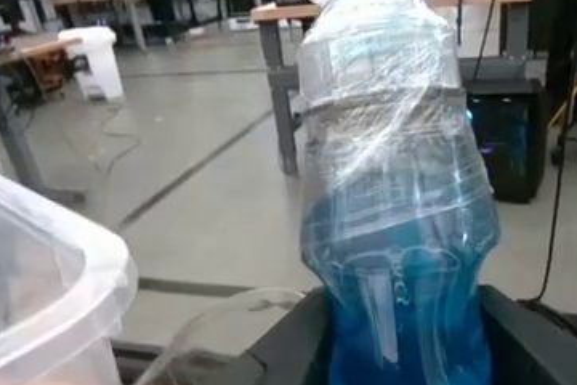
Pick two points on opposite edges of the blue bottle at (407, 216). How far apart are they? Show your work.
Real size ≈ 3.4 cm
Endpoints: (301, 219), (495, 215)
Size in pixels = √((495 − 301)² + (219 − 215)²) = 194 px
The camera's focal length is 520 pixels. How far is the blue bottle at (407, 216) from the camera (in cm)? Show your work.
Depth = focal length × real size / size in pixels = 520 × 3.4 / 194 = 9.1 cm
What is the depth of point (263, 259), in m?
2.054
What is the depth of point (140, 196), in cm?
267.2
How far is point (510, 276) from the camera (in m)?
1.821
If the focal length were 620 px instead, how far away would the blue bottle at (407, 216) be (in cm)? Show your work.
Depth = focal length × real size / size in pixels = 620 × 3.4 / 194 = 10.9 cm
